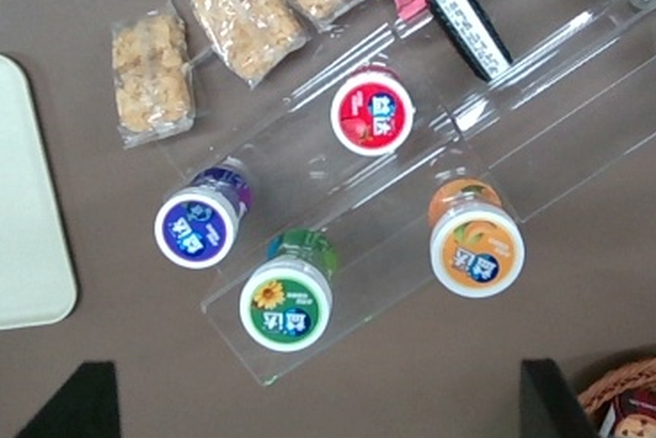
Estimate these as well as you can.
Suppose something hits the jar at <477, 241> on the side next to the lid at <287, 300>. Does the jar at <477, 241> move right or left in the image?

Right.

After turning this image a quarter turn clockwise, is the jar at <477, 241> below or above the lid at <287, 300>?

Below.

